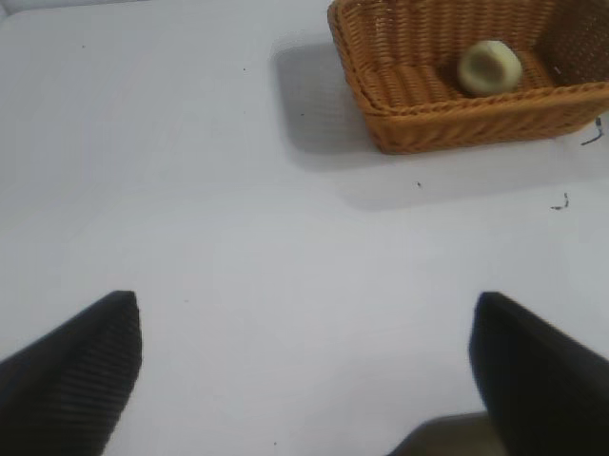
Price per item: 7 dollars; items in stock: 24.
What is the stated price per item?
7 dollars
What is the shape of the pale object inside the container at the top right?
The pale object is rounded.
How far from the camera would you say the spot at (x=410, y=208) is?
Roughly 41.2 centimetres.
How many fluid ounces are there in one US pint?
16 fluid ounces
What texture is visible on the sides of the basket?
A woven texture
Estimate the camera's range to the basket located at (x=457, y=118).
Roughly 38.0 centimetres.
Identify whichever of the spot at (x=339, y=177) and the spot at (x=496, y=273) lies farther from the camera.
The spot at (x=339, y=177).
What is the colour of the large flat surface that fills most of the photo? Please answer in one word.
White
